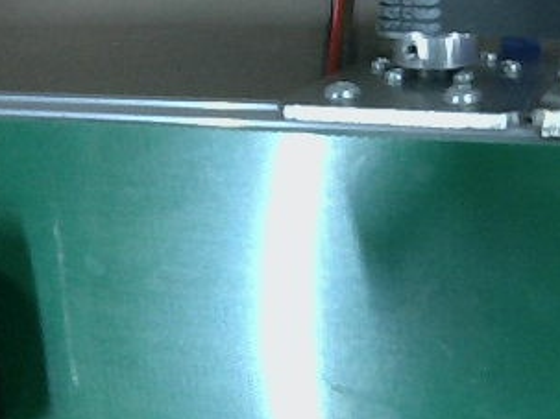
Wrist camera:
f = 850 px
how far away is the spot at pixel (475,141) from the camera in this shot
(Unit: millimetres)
155mm
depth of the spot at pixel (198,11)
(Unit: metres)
0.247m
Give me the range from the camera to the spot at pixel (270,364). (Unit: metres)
0.189m
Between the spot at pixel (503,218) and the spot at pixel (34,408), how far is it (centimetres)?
13.2cm
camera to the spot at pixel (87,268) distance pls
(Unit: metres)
0.202m
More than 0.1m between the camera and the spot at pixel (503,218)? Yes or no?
yes
